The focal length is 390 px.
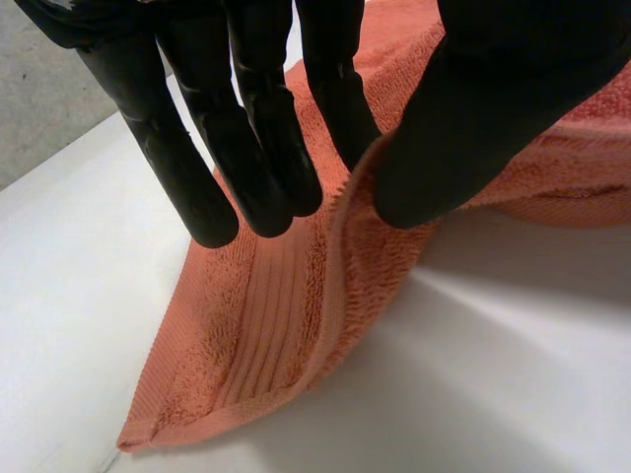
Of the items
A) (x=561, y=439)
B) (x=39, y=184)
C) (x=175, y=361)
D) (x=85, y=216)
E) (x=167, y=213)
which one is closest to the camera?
(x=561, y=439)

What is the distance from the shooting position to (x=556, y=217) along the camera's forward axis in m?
0.160

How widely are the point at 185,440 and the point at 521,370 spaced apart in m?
0.126

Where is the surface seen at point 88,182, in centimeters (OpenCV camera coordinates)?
(-24.2, -6.1, 40.8)

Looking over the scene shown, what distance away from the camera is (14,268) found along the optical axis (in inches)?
12.67

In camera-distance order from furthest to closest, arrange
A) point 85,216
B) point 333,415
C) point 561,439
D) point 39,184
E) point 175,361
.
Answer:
point 39,184 → point 85,216 → point 175,361 → point 333,415 → point 561,439

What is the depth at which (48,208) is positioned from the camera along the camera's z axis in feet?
1.315

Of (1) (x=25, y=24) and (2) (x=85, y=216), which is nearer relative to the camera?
(2) (x=85, y=216)

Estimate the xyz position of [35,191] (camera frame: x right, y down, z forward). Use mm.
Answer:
(-343, -59, 469)

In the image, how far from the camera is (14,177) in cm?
56.0

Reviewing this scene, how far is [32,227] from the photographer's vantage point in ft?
1.251

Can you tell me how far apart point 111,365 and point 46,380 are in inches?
1.61

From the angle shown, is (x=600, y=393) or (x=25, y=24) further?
(x=25, y=24)

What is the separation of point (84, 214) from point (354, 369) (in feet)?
1.013

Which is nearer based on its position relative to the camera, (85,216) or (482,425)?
(482,425)

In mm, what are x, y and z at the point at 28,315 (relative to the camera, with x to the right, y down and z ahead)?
(-192, 51, 256)

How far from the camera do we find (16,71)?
0.523 m

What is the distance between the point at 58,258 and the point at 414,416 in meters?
0.295

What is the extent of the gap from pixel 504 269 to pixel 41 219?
42.2 centimetres

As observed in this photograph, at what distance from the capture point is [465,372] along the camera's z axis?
135mm

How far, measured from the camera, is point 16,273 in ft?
1.030

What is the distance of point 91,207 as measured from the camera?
352mm

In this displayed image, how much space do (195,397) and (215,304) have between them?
0.045m
